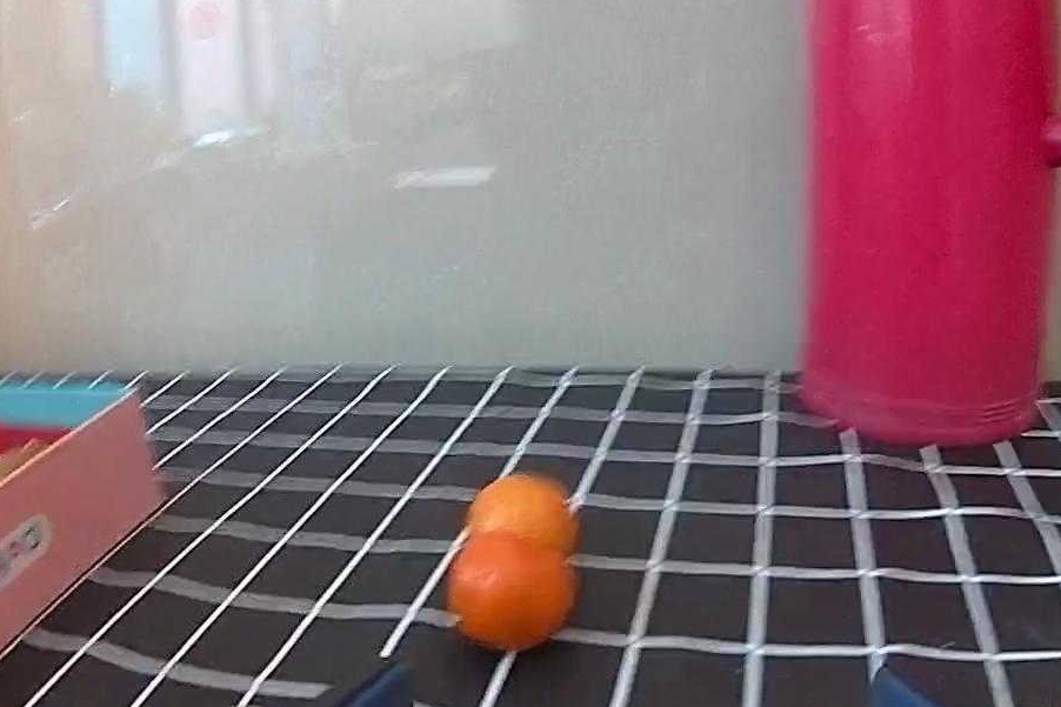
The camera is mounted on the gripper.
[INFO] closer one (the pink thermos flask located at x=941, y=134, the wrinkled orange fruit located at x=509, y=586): The wrinkled orange fruit.
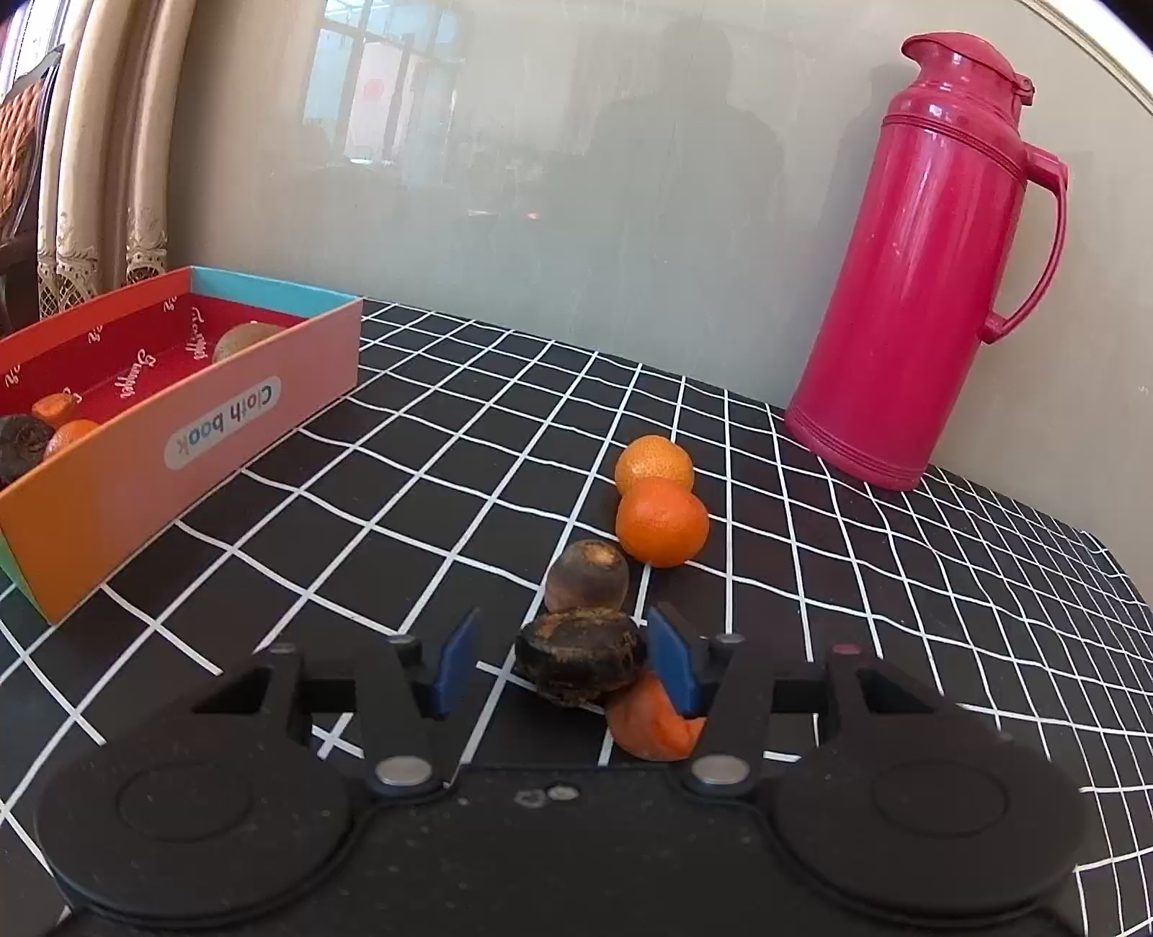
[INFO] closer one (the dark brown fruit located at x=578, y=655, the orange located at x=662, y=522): The dark brown fruit.
